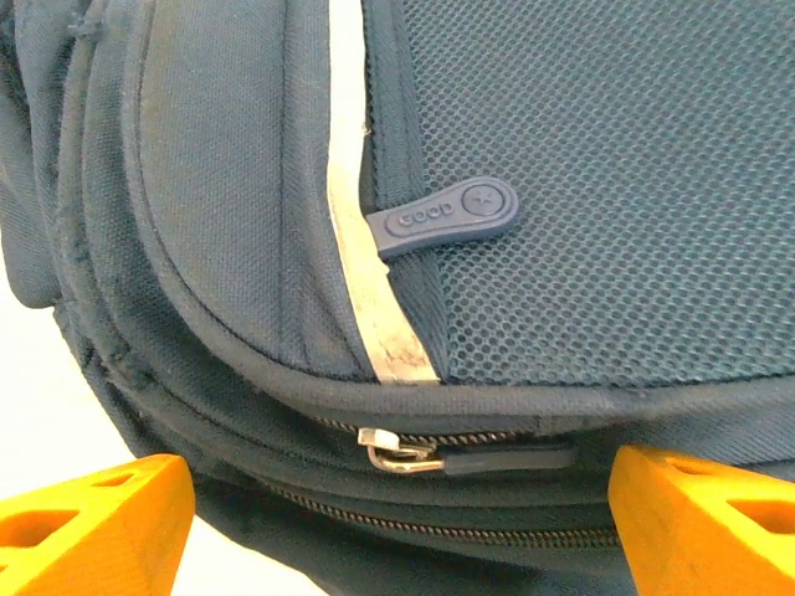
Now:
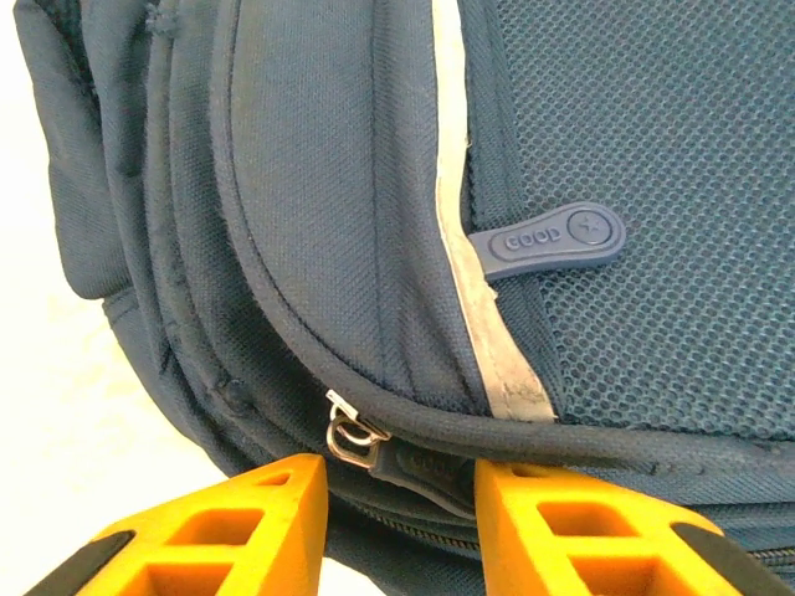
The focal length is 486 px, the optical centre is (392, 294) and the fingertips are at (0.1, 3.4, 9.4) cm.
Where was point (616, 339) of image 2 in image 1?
[505, 303]
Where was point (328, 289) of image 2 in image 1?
[228, 273]
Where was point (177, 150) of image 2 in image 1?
[90, 140]
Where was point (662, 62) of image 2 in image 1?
[556, 40]
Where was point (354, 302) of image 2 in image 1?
[253, 284]
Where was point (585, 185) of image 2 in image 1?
[485, 162]
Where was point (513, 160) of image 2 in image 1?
[415, 144]
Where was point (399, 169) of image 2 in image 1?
[295, 158]
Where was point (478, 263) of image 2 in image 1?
[372, 241]
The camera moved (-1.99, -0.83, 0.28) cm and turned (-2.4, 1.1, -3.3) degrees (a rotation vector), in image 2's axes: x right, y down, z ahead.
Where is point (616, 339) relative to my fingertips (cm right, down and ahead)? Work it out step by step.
Same point in image 1: (505, 303)
Lens distortion: small
Corrected for the turn = (505, 303) rotated by (2.4, -1.1, 3.3) degrees = (495, 289)
Disparity in x = 495 - 616 = -121 px
Pixels from centre = 495 - 392 = 103 px
Depth = (focal length * move right - pixels from centre * move ahead) / disparity = (486 * (-1.99) - 103 * 0.28) / (-121) = (-967.14 - 28.84) / (-121) = -995.98 / (-121) = 8.2 cm
Right of the camera = (x - centre x) * depth / focal length = (616 - 392) * 8.2 / 486 = 3.8 cm
Down from the camera = (y - centre y) * depth / focal length = (339 - 294) * 8.2 / 486 = 0.8 cm
From the fingertips = (right, down, depth) - fingertips = (3.8, 0.8, 8.2) - (0.1, 3.4, 9.4) = (3.7, -2.6, -1.2) cm
If I closed now, would that point be between the fingertips? no
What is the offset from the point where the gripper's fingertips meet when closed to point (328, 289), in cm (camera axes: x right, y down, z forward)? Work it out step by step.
Same point in image 1: (228, 273)
Lens distortion: small
Corrected for the turn = (228, 273) rotated by (2.4, -1.1, 3.3) degrees = (219, 243)
Disparity in x = 219 - 328 = -109 px
Pixels from centre = 219 - 392 = -173 px
Depth = (focal length * move right - pixels from centre * move ahead) / disparity = (486 * (-1.99) - (-173) * 0.28) / (-109) = (-967.14 - (-48.44)) / (-109) = -918.7 / (-109) = 8.4 cm
Right of the camera = (x - centre x) * depth / focal length = (328 - 392) * 8.4 / 486 = -1.1 cm
Down from the camera = (y - centre y) * depth / focal length = (289 - 294) * 8.4 / 486 = -0.1 cm
From the fingertips = (right, down, depth) - fingertips = (-1.1, -0.1, 8.4) - (0.1, 3.4, 9.4) = (-1.2, -3.5, -1.0) cm
If I closed now, would that point be between the fingertips? no
